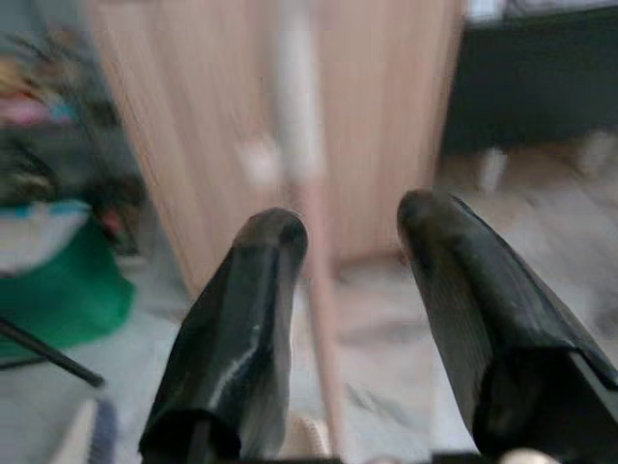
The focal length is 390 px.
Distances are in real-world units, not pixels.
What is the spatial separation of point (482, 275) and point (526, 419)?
2.4 cm

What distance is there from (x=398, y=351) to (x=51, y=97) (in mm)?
978

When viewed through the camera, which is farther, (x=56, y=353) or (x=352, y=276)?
(x=352, y=276)

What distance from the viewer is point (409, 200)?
10.0 cm

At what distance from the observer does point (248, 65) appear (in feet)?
1.994

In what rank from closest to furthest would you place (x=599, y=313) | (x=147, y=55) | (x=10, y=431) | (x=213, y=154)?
(x=147, y=55) < (x=213, y=154) < (x=10, y=431) < (x=599, y=313)

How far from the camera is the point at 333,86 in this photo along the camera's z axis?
65.6 cm

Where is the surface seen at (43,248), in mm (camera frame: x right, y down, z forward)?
(-577, 39, 831)

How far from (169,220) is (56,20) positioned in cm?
64.9

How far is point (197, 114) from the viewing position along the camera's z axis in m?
0.640

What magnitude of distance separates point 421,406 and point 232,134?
0.653 meters

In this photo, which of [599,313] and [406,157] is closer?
[406,157]

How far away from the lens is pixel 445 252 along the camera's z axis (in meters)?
0.072

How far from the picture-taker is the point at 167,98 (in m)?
0.615

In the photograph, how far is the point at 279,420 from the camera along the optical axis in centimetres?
7.6

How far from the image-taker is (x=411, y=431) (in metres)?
0.761

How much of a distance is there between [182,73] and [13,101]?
1.793ft

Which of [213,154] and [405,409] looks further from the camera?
[405,409]

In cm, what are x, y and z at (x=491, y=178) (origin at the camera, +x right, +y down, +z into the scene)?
(52.1, -15.2, 112.2)

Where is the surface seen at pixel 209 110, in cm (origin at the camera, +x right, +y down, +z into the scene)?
(-16.9, -19.9, 64.0)

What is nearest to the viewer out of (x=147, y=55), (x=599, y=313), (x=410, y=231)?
(x=410, y=231)

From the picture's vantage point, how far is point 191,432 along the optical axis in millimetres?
62

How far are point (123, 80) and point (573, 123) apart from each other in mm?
960
